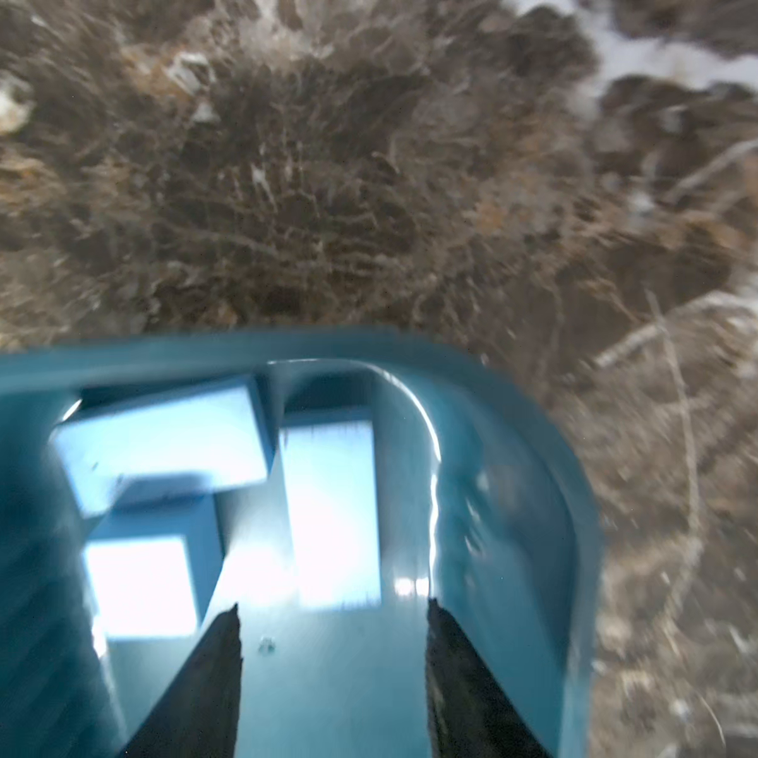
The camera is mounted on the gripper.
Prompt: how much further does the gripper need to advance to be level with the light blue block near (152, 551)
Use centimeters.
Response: 2.5 cm.

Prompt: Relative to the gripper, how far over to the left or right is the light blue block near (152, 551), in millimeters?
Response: Left: 50 mm.

